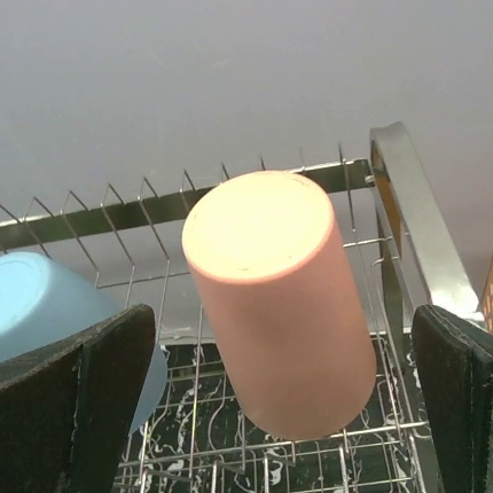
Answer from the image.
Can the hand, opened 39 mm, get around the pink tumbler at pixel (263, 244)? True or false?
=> false
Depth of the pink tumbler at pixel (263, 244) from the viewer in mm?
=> 169 mm
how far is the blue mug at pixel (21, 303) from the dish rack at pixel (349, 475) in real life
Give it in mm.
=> 457 mm
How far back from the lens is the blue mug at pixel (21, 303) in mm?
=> 200 mm
